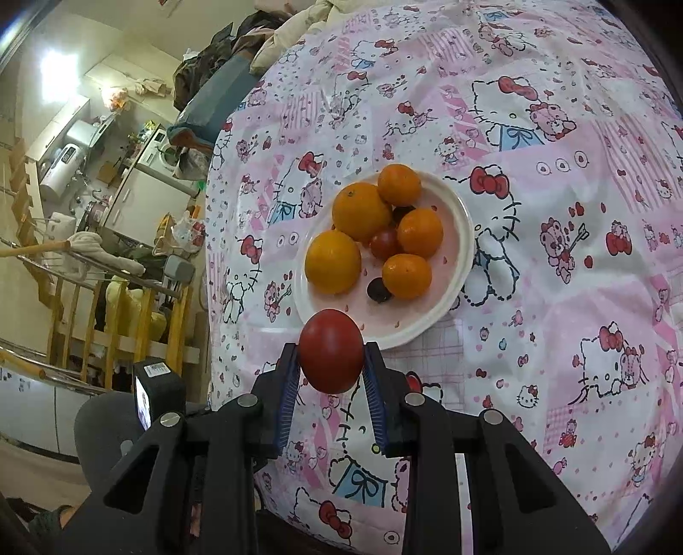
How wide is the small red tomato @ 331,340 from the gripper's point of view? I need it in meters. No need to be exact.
My estimate is 0.03 meters.

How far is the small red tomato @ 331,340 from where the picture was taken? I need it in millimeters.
Estimated at 112 millimeters.

